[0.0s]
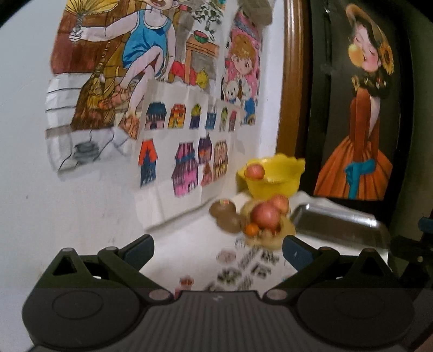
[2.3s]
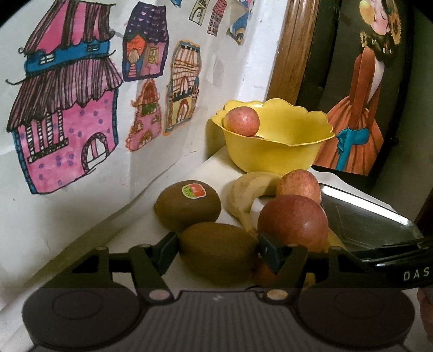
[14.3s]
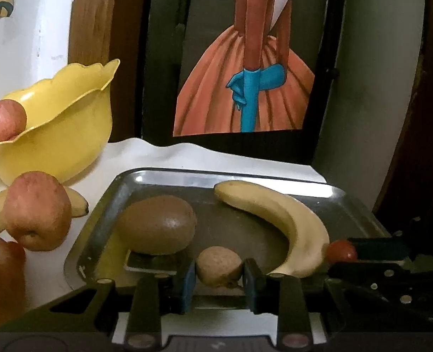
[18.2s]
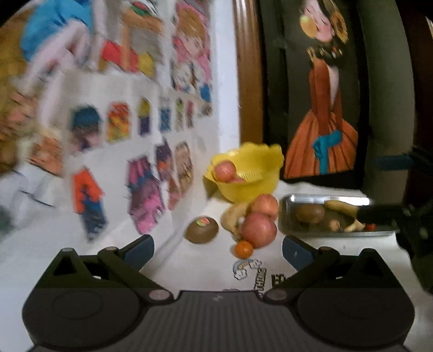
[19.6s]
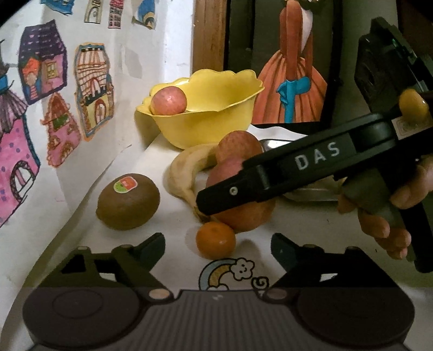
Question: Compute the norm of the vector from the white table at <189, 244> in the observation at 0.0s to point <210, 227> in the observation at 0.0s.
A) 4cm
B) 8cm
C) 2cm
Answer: B

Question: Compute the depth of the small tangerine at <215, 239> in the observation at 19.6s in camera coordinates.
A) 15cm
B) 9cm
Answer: A

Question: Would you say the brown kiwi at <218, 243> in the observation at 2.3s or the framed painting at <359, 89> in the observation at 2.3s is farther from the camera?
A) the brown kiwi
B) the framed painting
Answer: B

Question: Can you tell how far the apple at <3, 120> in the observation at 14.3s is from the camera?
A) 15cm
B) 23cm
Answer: B

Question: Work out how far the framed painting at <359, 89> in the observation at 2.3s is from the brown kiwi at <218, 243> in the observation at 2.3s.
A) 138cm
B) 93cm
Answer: B

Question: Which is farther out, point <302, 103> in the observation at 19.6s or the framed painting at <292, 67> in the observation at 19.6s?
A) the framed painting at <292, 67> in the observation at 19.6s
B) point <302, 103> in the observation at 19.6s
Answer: B

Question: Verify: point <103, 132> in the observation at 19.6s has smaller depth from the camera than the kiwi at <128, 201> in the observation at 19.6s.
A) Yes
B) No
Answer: B

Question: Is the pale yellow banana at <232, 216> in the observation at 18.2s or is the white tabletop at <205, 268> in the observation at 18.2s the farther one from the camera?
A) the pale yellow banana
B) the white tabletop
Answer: A

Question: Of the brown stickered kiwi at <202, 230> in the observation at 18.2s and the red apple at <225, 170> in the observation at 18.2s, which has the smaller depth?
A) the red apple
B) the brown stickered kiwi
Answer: B

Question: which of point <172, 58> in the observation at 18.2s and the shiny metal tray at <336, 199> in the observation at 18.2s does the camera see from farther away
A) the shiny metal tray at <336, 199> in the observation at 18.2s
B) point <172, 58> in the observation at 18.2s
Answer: A

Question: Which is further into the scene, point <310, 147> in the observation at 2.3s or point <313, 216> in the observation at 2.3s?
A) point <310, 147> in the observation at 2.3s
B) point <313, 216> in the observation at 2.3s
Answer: A

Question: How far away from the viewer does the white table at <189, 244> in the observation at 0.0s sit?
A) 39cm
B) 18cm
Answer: A

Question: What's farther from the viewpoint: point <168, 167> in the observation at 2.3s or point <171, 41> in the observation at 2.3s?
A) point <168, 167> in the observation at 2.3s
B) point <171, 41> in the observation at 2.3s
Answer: A

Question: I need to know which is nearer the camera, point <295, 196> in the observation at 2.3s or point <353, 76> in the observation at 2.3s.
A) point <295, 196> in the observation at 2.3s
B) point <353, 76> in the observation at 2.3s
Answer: A

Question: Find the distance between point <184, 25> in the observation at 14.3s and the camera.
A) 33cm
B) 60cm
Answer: B

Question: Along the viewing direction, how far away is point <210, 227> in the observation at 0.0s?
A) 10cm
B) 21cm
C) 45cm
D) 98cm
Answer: C

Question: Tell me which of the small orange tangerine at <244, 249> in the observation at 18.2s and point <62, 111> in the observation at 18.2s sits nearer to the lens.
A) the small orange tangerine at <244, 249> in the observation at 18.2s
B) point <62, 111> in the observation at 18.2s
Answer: B

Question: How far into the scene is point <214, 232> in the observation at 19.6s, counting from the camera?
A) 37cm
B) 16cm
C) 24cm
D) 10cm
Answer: B

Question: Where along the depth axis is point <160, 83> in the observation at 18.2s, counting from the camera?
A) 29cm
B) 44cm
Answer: A

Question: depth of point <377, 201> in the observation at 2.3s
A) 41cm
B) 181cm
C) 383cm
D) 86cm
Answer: A

